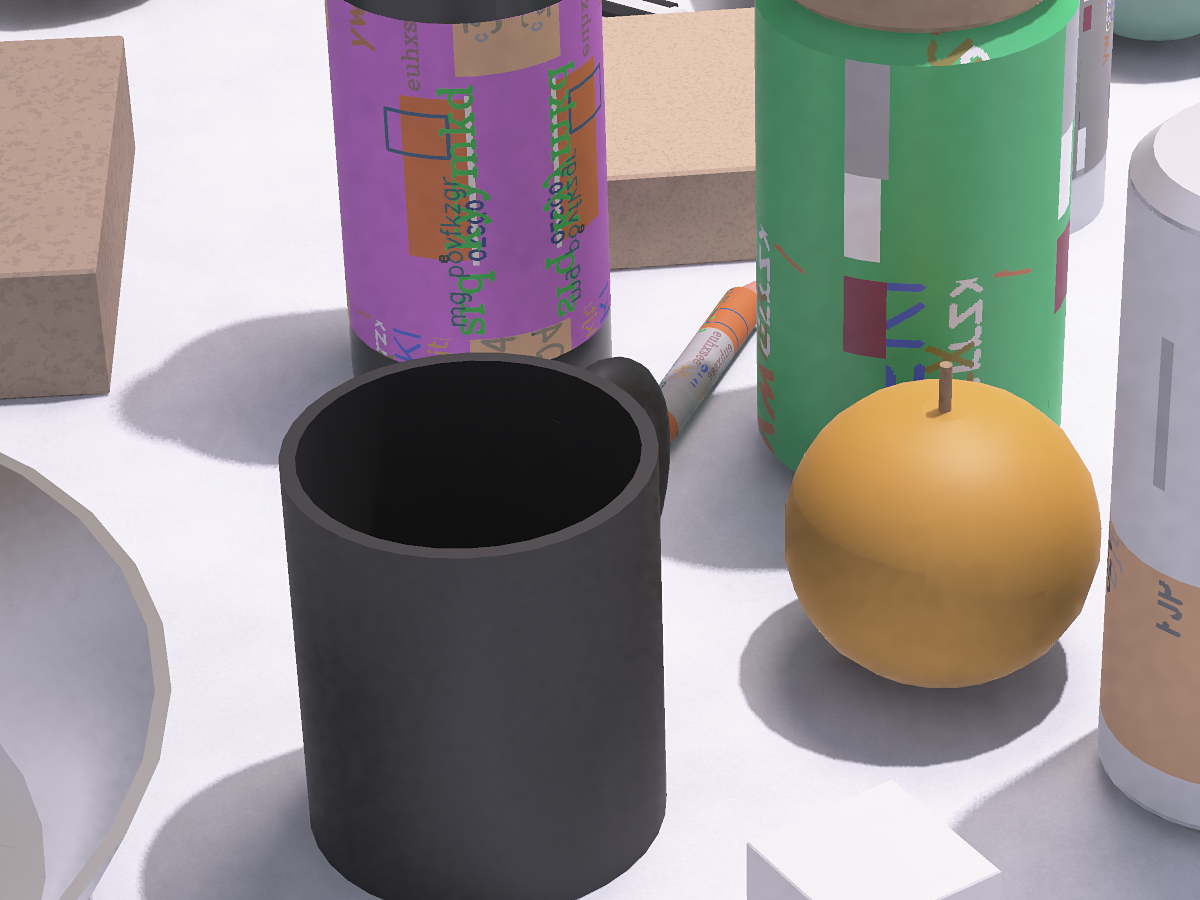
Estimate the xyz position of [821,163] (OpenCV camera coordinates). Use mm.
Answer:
(45, -58, 759)

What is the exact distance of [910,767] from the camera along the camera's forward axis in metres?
0.728

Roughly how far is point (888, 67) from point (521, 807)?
0.550 ft

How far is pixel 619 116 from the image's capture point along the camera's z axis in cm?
90.3

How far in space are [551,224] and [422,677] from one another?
173 millimetres

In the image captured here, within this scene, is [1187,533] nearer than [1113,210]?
Yes

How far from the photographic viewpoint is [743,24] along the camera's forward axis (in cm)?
94.3

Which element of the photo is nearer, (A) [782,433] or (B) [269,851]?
(B) [269,851]

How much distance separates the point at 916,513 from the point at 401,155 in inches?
6.03

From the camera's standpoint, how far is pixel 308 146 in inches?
37.36

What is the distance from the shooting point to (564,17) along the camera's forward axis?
2.593ft

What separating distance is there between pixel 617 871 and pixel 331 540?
91 millimetres

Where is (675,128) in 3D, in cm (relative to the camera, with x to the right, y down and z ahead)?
(1.8, -7.7, 89.7)

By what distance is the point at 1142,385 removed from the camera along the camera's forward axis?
66.5cm

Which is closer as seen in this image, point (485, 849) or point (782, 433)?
point (485, 849)

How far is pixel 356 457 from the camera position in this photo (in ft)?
2.315

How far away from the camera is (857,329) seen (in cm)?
77.5
